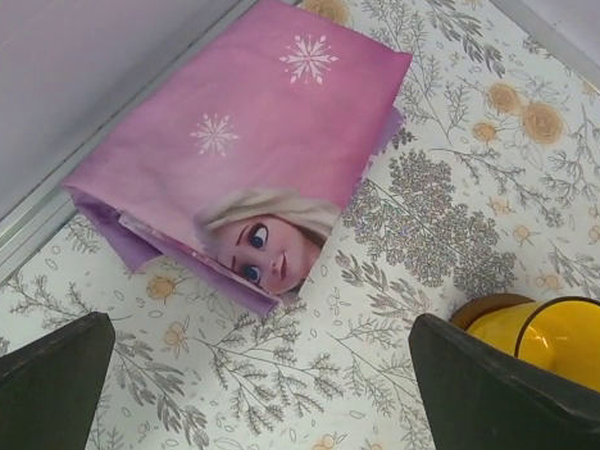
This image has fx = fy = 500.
> What depth would a depth sensor at the camera report for the folded pink cloth at (244, 141)? Give it in centimetres. Return JSON.
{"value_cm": 37}
> Is the yellow cup at (572, 346) more than 20 cm from where the picture was taken? Return JSON.
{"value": true}
> Is it the spot at pixel (555, 286) or the spot at pixel (182, 416) that's closer to the camera? Return JSON.
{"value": "spot at pixel (182, 416)"}
> How far is the folded pink cloth at (244, 141) to the yellow cup at (572, 346)? Give it in centimetres. Return JSON.
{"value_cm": 29}
> how far between the spot at pixel (296, 26) and the spot at pixel (4, 269)
Give it in centimetres. Return JSON.
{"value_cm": 29}
